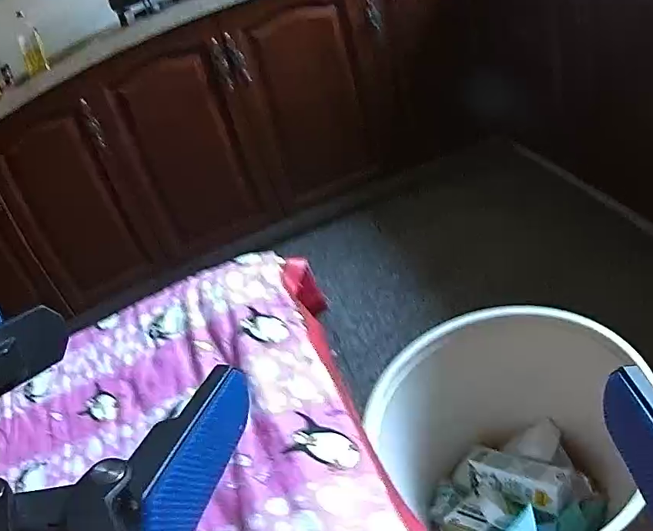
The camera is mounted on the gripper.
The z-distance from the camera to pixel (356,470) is 295 mm.
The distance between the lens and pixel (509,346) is 480 mm.
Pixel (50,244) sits 1324 mm from the camera.
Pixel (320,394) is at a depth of 359 mm.
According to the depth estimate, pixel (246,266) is 528 mm from the camera.
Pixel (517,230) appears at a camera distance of 1269 mm.
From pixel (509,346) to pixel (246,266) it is 300 mm.
